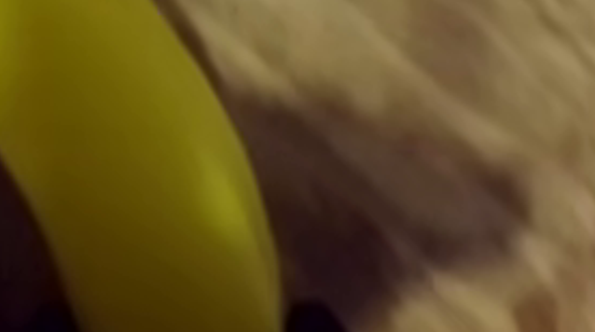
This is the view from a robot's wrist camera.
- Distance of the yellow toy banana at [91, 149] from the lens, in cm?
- That's 10.9 centimeters.
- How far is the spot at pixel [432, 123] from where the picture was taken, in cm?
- Approximately 15.8 centimeters.
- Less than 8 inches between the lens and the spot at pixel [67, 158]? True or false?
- true
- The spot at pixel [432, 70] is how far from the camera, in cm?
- Looks like 15.5 centimeters.
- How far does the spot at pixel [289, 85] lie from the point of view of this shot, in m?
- Depth: 0.147 meters.
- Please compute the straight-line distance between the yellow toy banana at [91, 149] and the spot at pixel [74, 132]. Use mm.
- Straight line: 3 millimeters.
